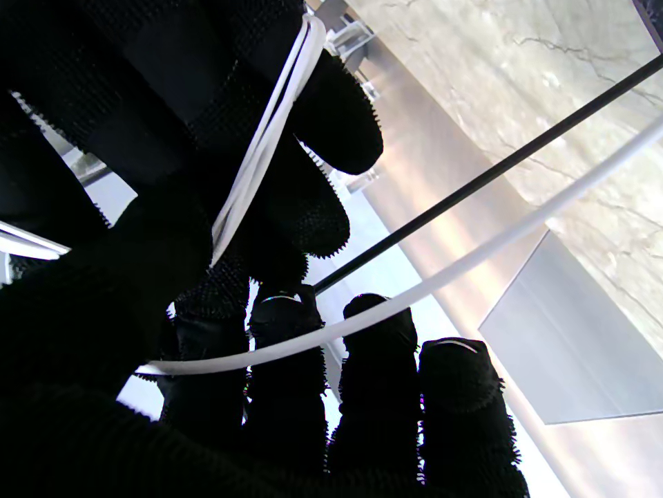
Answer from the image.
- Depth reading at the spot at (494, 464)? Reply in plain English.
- Its depth is about 90 mm.
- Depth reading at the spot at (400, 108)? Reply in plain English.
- Its depth is about 534 mm.
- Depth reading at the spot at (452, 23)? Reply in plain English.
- Its depth is about 352 mm.
